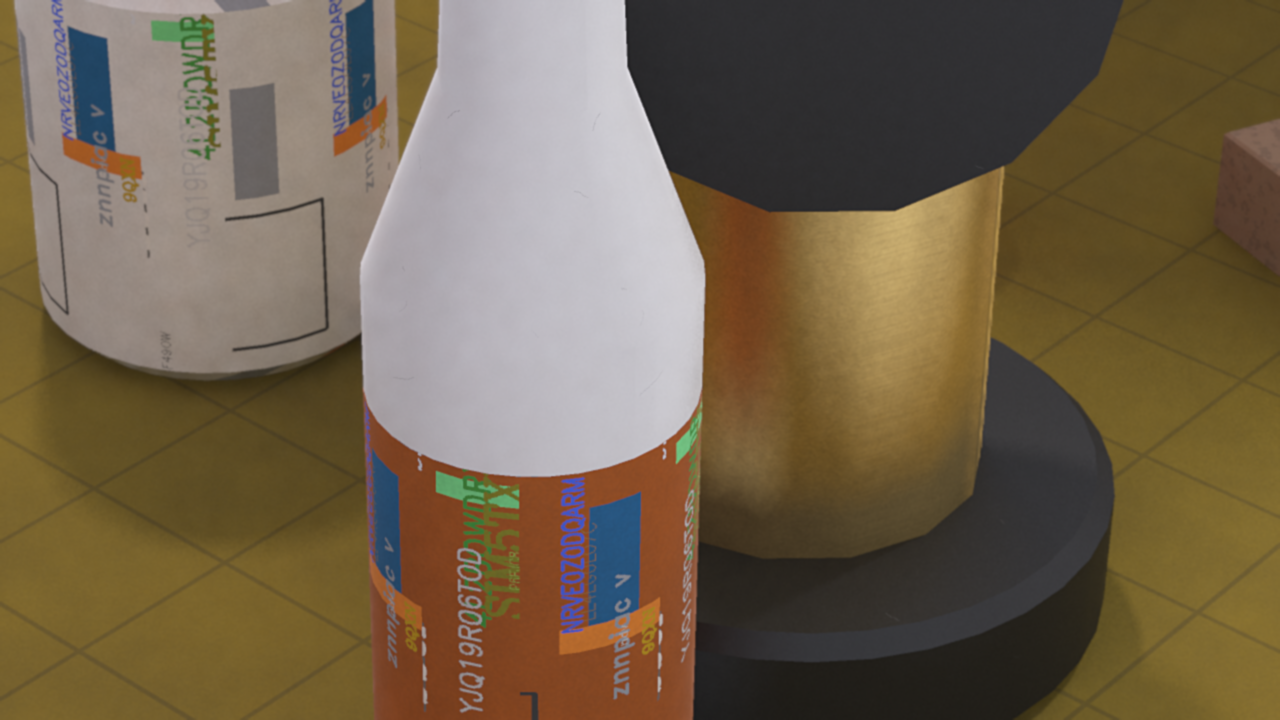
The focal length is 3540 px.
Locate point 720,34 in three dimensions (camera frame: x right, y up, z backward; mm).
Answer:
(14, 58, -635)

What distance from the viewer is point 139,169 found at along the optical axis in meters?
0.799

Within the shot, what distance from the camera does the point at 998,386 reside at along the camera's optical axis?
774mm

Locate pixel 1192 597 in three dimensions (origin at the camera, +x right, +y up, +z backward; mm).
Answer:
(120, -52, -769)

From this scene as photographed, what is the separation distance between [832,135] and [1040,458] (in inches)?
5.17

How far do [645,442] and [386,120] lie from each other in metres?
0.237

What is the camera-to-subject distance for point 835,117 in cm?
64.4

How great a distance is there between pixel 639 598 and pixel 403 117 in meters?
0.341

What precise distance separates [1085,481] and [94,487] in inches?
8.79

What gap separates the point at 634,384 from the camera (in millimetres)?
599

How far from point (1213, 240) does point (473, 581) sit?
0.336 meters

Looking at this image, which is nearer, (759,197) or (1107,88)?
(759,197)

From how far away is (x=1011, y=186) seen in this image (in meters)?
0.917

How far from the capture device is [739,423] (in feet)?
2.311

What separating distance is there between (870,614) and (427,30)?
1.090ft

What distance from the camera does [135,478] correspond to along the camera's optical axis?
31.53 inches

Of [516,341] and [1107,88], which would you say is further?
[1107,88]

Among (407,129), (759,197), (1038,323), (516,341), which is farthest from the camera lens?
(407,129)

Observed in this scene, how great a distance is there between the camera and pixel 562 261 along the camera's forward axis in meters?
0.587

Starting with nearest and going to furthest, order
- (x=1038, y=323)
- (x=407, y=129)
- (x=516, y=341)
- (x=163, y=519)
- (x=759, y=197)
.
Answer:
(x=516, y=341) → (x=759, y=197) → (x=163, y=519) → (x=1038, y=323) → (x=407, y=129)

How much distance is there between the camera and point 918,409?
70.8cm

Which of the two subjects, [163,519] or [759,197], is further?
[163,519]

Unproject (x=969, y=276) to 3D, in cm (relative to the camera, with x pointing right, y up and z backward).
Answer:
(6.5, 1.7, -70.3)
